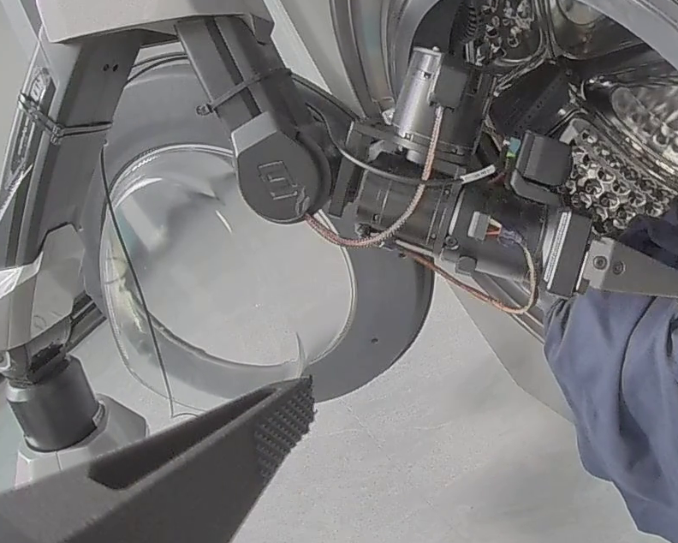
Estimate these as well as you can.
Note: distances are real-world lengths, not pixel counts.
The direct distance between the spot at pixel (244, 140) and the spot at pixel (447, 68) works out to twelve centimetres.
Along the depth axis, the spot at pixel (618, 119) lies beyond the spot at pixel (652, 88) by six centimetres.
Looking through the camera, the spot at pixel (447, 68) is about twenty-two centimetres away.
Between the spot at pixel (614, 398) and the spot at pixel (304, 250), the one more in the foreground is the spot at pixel (614, 398).
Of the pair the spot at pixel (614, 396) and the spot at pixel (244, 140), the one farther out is the spot at pixel (614, 396).
